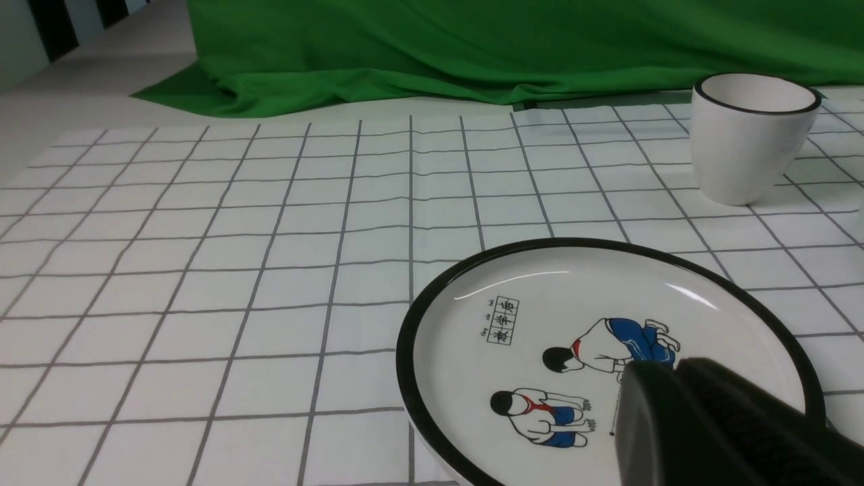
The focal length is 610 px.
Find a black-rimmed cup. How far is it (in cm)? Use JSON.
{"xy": [742, 148], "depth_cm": 39.9}
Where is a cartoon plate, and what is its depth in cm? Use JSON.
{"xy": [460, 378], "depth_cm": 29.9}
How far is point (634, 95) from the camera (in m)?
0.613
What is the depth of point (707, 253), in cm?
39.0
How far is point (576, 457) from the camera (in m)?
0.261
